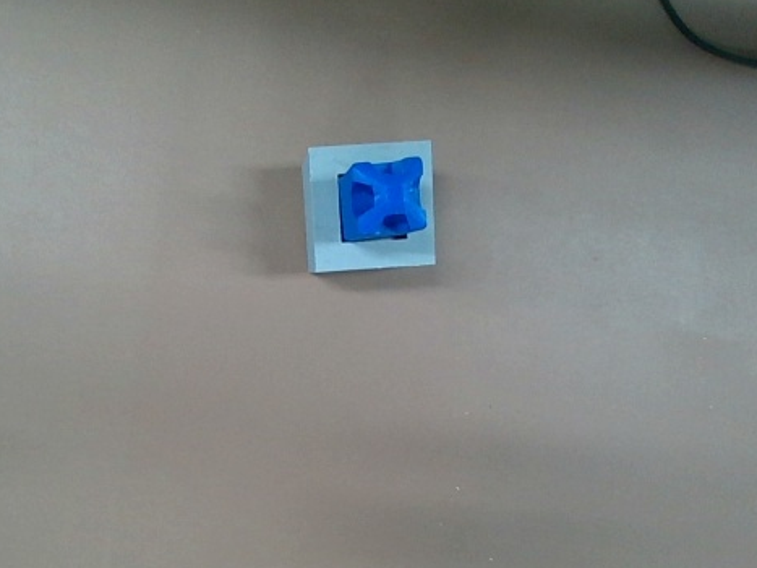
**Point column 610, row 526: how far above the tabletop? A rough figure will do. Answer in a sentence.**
It's 0 cm up.

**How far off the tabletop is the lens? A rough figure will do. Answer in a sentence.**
The camera is at 55 cm.

